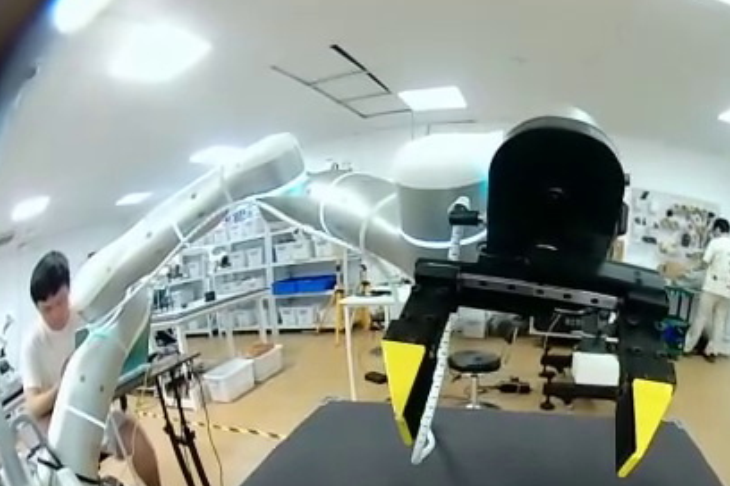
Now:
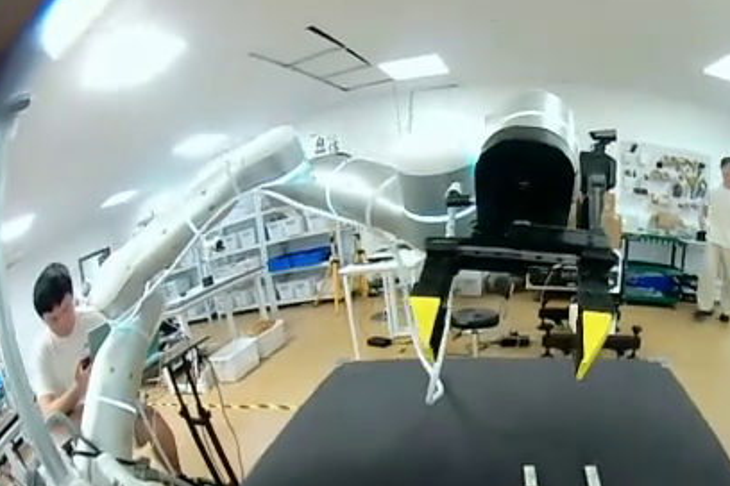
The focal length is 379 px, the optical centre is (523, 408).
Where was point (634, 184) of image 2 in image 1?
[643, 233]
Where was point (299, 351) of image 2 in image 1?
[296, 378]
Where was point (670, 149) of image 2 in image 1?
[680, 197]
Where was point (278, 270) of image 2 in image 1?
[282, 294]
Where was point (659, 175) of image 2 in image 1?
[668, 224]
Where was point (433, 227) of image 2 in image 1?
[433, 252]
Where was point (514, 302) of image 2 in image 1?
[516, 347]
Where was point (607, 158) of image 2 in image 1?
[618, 203]
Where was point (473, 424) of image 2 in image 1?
[466, 482]
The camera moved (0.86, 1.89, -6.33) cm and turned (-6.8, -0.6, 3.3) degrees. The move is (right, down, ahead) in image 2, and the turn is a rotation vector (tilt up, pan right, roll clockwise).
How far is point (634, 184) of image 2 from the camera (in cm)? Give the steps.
Same point in image 1: (643, 233)
Lens distortion: too large to triangulate
Estimated depth: about 348.0 cm
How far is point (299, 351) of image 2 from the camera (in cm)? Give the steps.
Same point in image 1: (296, 378)
Lens distortion: too large to triangulate
Estimated depth: about 265.6 cm
